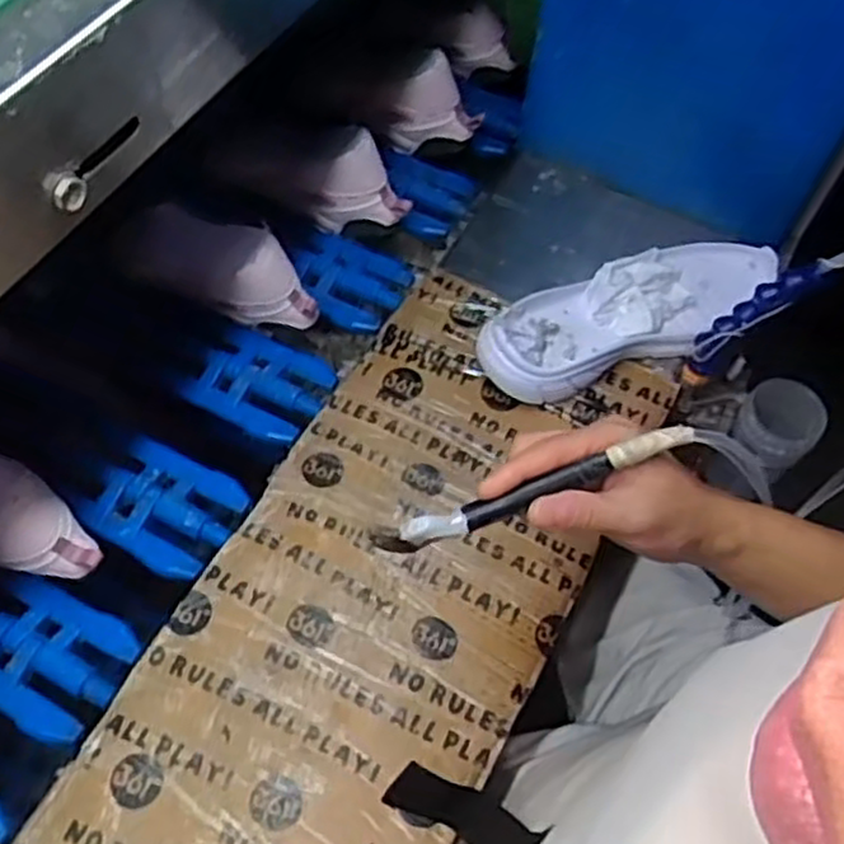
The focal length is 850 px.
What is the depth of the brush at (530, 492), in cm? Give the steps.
Edge pixels: (378, 547), (696, 435)
Real size across the line of sight ≈ 18.2 cm
Apparent size = √((696 − 378)² + (547 − 435)²) = 337 px
Distance from the camera = focal length × real size / apparent size = 850 × 18.2 / 337 = 45.9 cm
